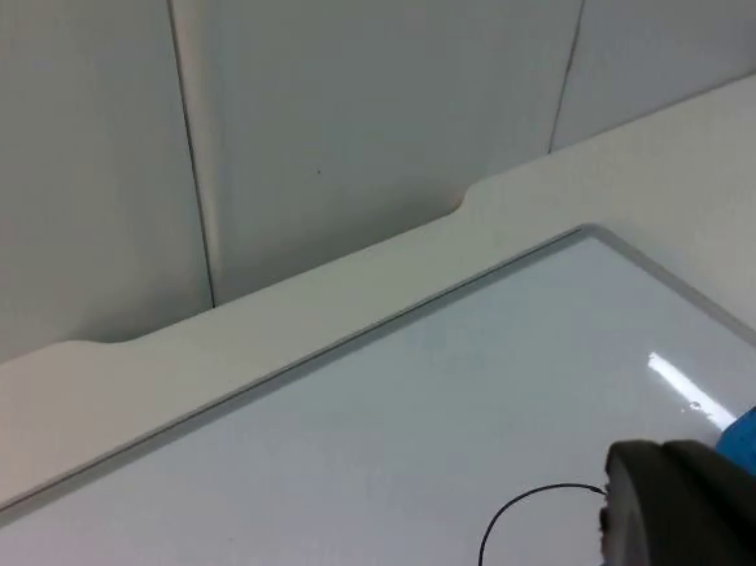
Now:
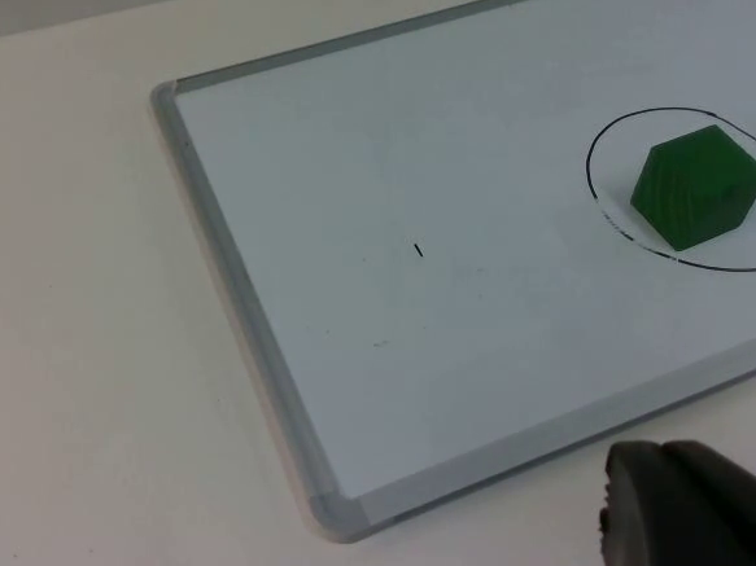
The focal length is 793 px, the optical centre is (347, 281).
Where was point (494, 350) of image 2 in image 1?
out of view
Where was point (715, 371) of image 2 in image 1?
out of view
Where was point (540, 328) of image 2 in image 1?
out of view
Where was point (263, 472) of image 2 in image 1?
out of view
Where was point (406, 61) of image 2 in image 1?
[255, 442]
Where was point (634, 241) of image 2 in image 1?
out of view
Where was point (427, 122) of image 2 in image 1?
[288, 536]
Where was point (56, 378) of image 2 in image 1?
out of view
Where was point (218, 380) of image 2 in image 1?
out of view
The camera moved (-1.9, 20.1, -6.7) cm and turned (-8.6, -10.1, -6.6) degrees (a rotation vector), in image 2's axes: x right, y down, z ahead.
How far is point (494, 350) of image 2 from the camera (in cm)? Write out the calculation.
Match in image 1: out of view, so can't triangulate
Estimated depth ≈ 45.5 cm
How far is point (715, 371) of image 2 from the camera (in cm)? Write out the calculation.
Match in image 1: out of view, so can't triangulate
Estimated depth ≈ 44.4 cm
